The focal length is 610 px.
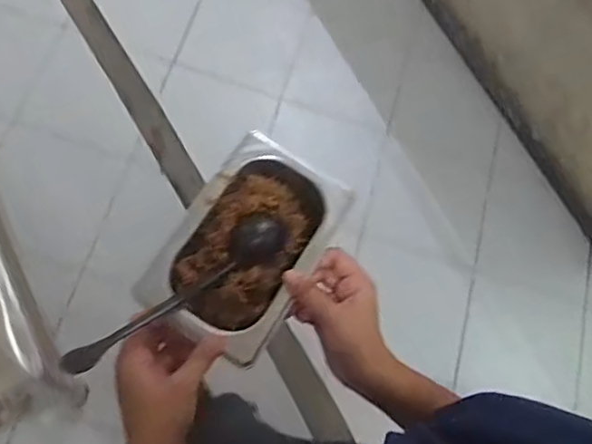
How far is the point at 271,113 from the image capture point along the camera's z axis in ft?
5.266

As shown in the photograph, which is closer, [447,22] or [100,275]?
[100,275]

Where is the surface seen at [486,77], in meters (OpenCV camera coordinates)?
(0.530, -0.403, 1.696)

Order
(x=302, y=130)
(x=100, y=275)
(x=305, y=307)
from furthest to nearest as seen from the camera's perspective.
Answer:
(x=302, y=130)
(x=100, y=275)
(x=305, y=307)

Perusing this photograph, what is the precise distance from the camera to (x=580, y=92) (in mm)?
1460

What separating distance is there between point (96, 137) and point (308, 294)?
1154 millimetres

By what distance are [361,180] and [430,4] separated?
0.580 meters

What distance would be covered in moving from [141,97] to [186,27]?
0.228 metres

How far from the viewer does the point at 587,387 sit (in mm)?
1643

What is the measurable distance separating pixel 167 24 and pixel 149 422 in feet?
4.556

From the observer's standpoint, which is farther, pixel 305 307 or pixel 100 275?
pixel 100 275

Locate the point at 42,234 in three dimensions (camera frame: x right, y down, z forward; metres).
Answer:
(-0.559, 0.027, 1.342)

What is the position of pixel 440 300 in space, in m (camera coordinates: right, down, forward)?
(0.376, 0.204, 1.587)

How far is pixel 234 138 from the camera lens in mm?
1590

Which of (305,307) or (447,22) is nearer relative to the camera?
(305,307)

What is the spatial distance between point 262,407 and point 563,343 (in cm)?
86.4

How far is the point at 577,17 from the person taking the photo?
134.7 cm

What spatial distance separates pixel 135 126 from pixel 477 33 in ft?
3.091

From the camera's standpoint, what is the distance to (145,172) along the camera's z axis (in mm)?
1444

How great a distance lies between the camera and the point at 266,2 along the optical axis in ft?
5.259

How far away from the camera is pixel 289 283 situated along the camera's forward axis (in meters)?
0.483

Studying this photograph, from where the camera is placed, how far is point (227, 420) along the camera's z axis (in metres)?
0.920

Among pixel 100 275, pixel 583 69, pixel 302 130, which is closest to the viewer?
pixel 100 275
